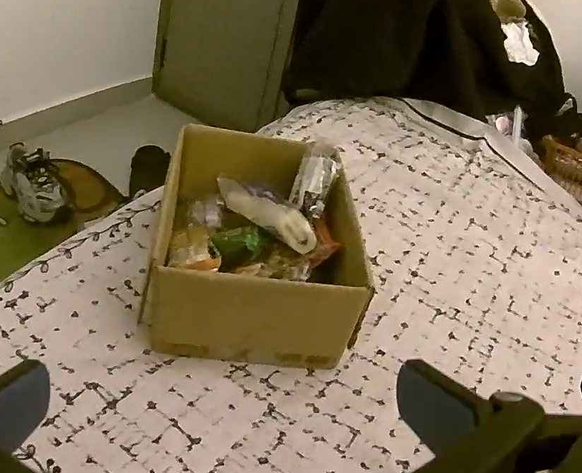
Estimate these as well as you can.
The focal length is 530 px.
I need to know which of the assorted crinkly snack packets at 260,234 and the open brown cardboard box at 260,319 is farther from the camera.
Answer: the assorted crinkly snack packets
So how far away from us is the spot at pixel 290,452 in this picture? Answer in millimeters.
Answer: 346 millimeters
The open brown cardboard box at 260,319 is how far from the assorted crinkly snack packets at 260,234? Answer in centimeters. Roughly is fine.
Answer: 9 centimeters
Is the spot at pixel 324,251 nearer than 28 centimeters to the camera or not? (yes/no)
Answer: no
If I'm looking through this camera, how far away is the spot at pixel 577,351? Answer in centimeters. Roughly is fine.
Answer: 48 centimeters
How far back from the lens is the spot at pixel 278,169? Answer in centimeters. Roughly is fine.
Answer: 52 centimeters
